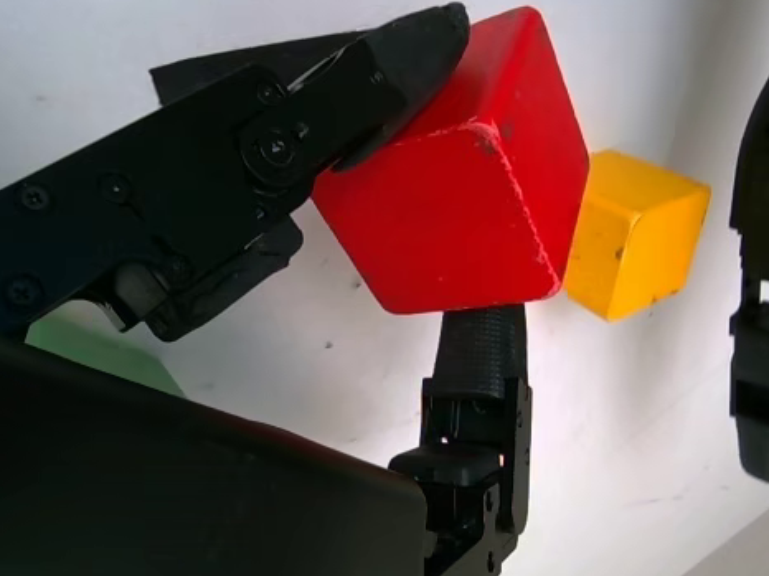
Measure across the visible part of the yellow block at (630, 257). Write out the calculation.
Physical span ≈ 6.5 cm
Endpoints: (615, 319), (654, 165)
Span in pixels = √((654 - 615)² + (319 - 165)²) = 159 px
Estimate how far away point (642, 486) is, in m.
0.516
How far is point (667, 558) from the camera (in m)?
0.664
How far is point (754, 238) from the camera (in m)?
0.254
